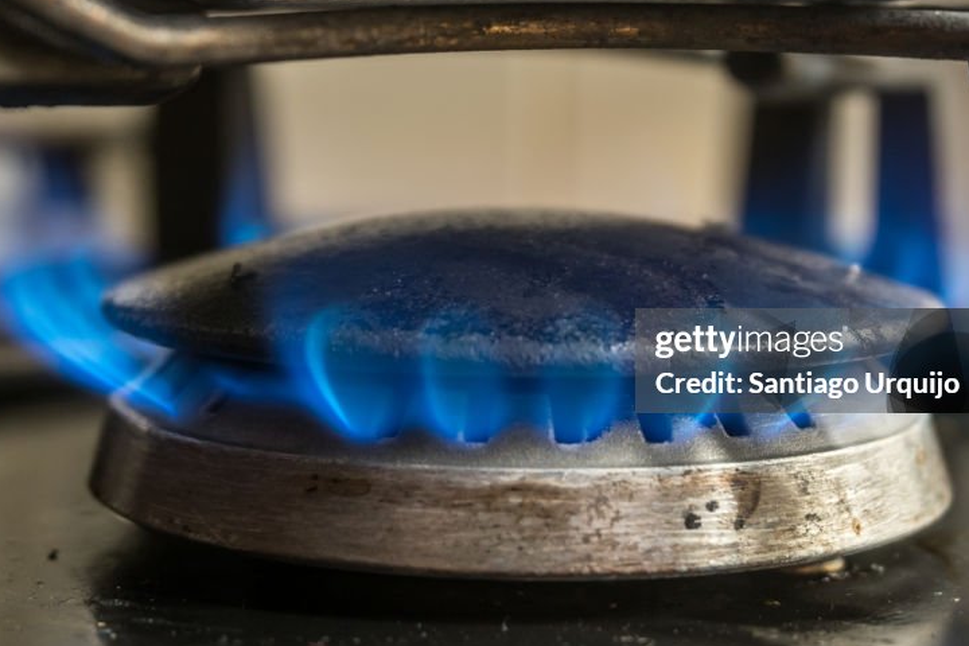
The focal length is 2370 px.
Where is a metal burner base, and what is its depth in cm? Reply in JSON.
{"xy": [525, 495], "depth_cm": 19.9}
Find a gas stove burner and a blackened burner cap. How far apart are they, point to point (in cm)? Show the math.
Gas stove burner: at (493, 404), depth ≈ 20.4 cm
Blackened burner cap: at (483, 285), depth ≈ 20.6 cm
Difference in the image plane ≈ 1.0 cm
Depth difference = 20.6 - 20.4 = 0.2 cm
Straight-line distance = √(difference in the image plane² + depth difference²) = √(1.0² + 0.2²) = 1.0 cm
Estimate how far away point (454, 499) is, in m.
0.20
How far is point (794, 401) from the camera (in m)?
0.21
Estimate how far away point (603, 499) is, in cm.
19.9
